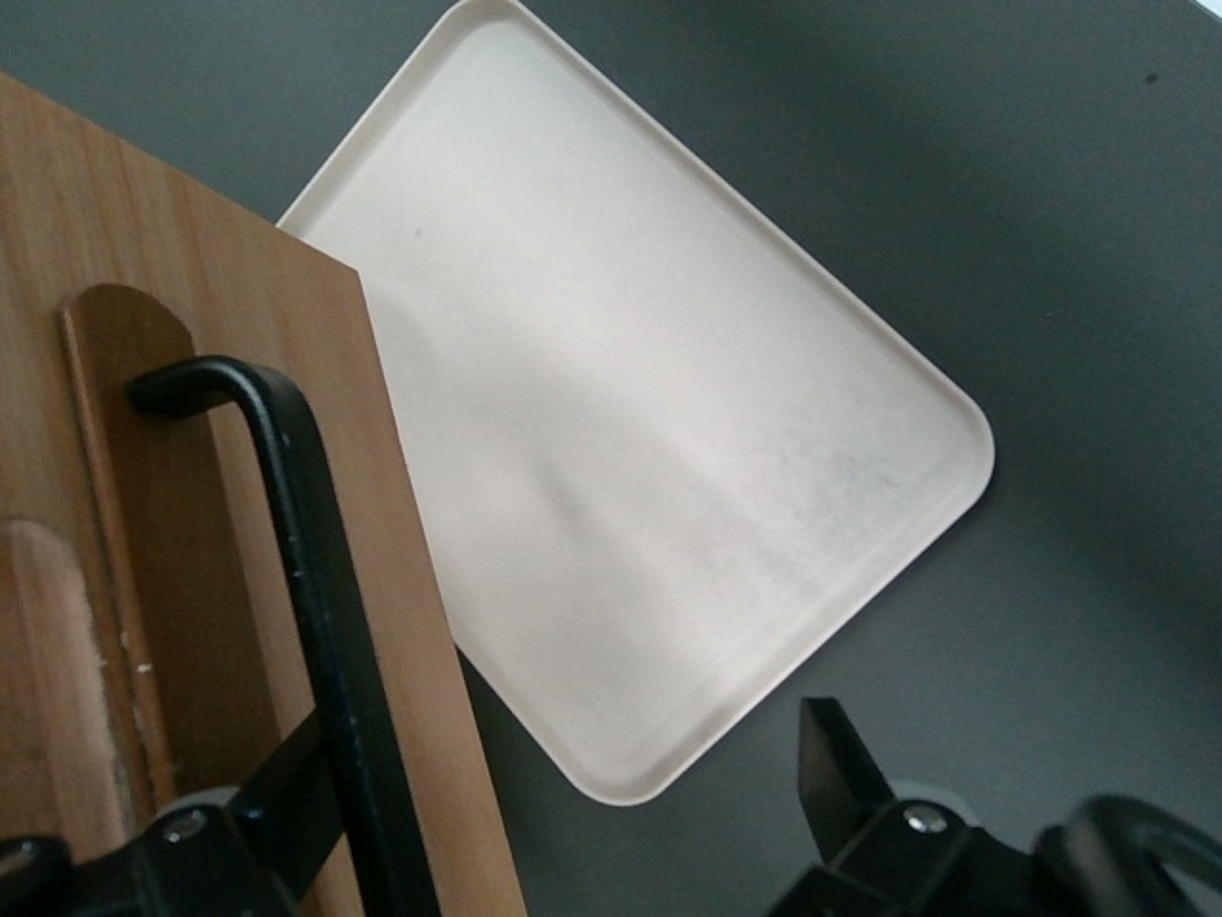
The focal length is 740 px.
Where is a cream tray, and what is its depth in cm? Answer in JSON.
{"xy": [671, 478], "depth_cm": 37.7}
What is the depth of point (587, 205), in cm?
39.4
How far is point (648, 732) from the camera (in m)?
0.376
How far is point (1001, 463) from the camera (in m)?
0.337
